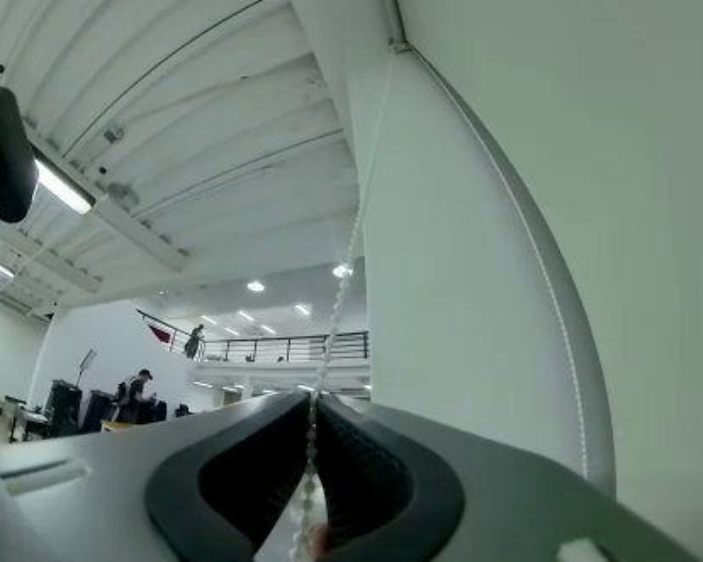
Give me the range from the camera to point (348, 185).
About 1.50 metres
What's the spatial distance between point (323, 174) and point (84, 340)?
About 4.90 metres
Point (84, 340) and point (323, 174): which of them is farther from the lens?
Point (84, 340)
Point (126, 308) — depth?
About 3.80 metres
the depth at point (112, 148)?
About 1.03 metres
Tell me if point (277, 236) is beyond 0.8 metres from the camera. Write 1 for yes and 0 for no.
1
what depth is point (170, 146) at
About 1.13 metres
